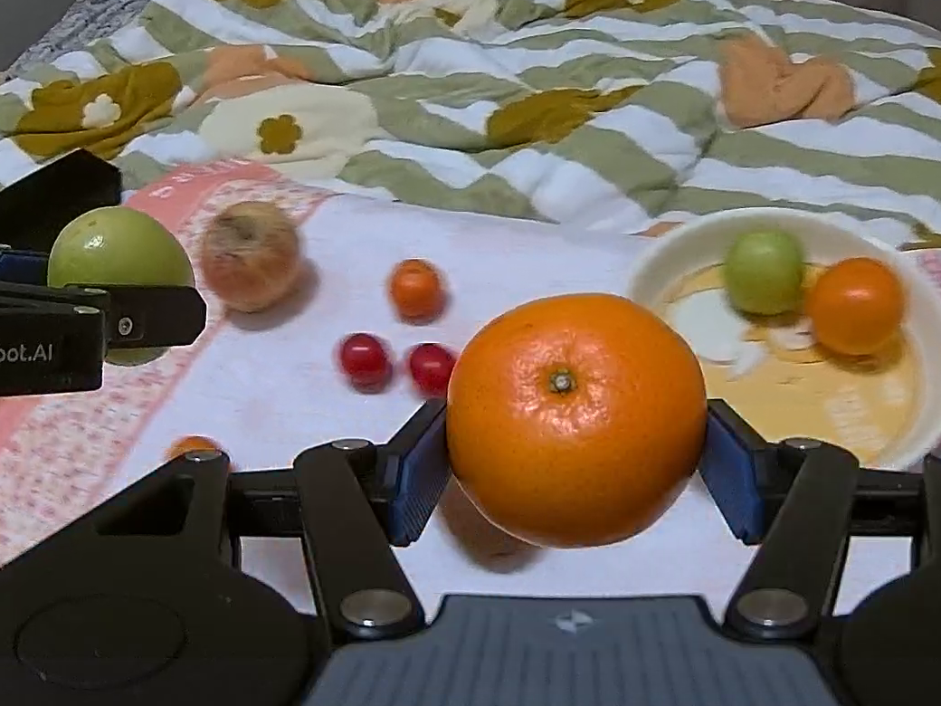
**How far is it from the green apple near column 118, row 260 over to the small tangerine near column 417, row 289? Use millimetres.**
~234 millimetres

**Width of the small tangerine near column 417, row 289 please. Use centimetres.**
I'd say 3.7 centimetres.

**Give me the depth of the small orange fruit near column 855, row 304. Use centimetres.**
The camera is 34.7 centimetres from the small orange fruit near column 855, row 304.

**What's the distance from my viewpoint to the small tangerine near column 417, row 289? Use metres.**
0.401 metres.

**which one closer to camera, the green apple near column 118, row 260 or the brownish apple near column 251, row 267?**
The green apple.

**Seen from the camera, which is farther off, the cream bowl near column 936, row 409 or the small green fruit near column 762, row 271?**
The small green fruit is further.

